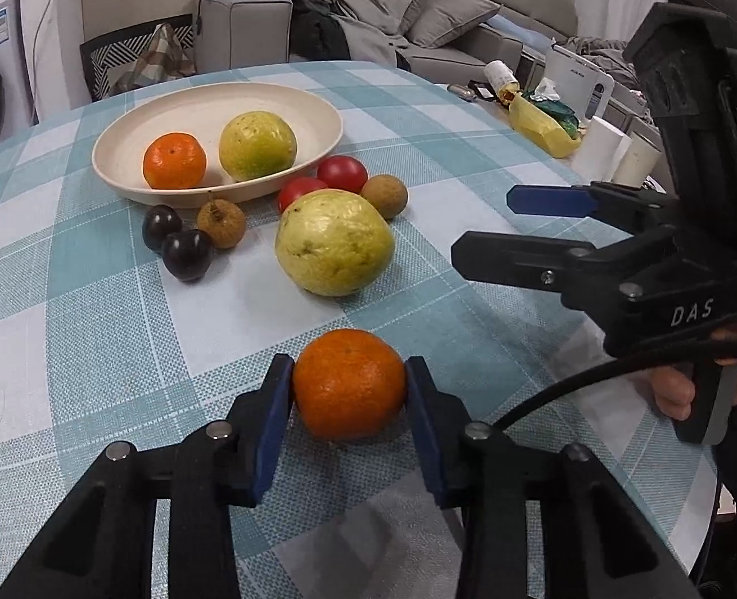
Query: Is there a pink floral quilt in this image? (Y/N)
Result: N
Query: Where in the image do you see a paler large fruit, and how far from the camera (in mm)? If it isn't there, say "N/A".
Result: <334, 243>, 169 mm
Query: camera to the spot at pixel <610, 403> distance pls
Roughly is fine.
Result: roughly 190 mm
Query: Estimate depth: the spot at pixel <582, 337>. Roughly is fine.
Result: roughly 225 mm
